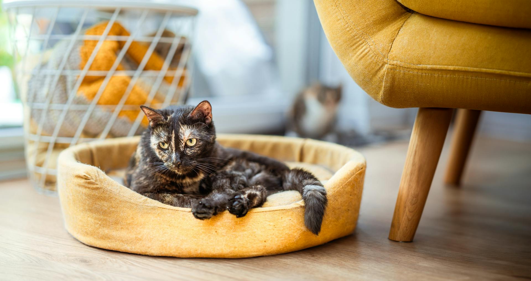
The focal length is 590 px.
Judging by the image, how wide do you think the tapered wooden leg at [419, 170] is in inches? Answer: 1.9 inches.
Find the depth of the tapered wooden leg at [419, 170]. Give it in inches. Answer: 37.0 inches.
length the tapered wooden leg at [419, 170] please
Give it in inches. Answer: 8.7 inches.
